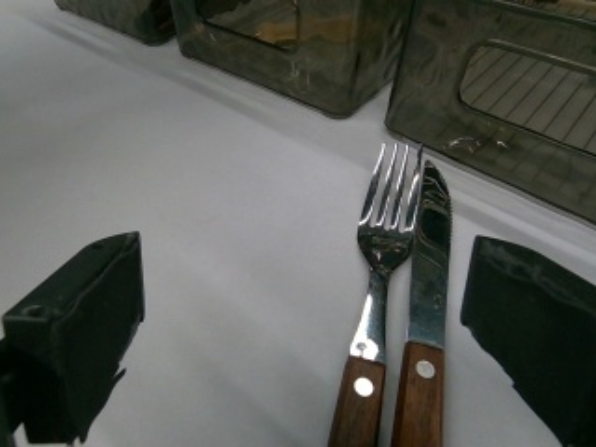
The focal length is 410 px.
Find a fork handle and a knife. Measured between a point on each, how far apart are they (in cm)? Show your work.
Fork handle: pixel (360, 401), depth ≈ 12.6 cm
Knife: pixel (419, 392), depth ≈ 12.6 cm
Gap across the image ≈ 1.9 cm
Depth gap = 12.6 - 12.6 = 0.0 cm
Straight-line distance = √(gap across the image² + depth gap²) = √(1.9² + 0.0²) = 1.9 cm
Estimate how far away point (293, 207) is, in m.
0.193
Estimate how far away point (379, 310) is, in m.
0.151
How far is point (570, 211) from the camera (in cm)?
18.0
